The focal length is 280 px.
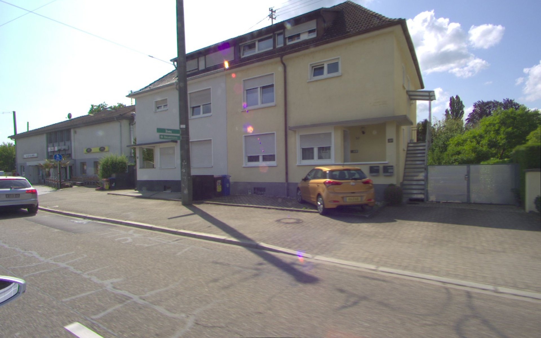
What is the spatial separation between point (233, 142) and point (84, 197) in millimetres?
9058

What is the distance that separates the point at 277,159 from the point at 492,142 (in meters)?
22.3

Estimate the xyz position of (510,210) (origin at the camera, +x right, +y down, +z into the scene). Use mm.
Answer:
(8176, 1187, 9431)

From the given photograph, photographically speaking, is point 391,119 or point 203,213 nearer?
point 203,213

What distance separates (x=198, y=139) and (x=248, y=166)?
4140 millimetres

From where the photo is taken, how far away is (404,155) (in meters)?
13.2

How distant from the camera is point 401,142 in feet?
41.1

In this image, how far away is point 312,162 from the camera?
12929mm

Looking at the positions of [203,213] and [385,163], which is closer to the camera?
[203,213]

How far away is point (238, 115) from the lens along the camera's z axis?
15075 millimetres

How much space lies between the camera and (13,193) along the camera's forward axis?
10.1 m

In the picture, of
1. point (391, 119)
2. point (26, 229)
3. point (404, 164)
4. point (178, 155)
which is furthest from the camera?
point (178, 155)

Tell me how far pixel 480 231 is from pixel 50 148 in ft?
152

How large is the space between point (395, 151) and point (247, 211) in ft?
20.4

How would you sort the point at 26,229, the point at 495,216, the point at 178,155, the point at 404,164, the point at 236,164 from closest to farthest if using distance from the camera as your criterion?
the point at 26,229 → the point at 495,216 → the point at 404,164 → the point at 236,164 → the point at 178,155

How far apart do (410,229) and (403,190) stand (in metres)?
3.89

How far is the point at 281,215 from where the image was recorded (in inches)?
352

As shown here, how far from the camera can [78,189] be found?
23.0 meters

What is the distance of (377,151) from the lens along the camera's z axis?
1261cm

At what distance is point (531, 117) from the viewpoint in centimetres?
2308

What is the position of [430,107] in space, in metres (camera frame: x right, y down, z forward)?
(8.26, -3.30, 14.26)

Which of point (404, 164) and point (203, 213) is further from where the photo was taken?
point (404, 164)

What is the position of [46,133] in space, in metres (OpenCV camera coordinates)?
(-30.18, -5.28, 37.29)
